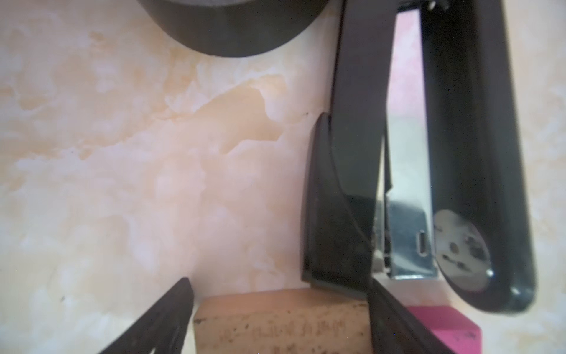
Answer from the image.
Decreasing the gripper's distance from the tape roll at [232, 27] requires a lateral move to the left.
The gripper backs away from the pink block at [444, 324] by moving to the left.
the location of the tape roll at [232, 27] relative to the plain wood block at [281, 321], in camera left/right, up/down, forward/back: 2.0 centimeters to the left, 11.2 centimeters up and 0.5 centimeters back
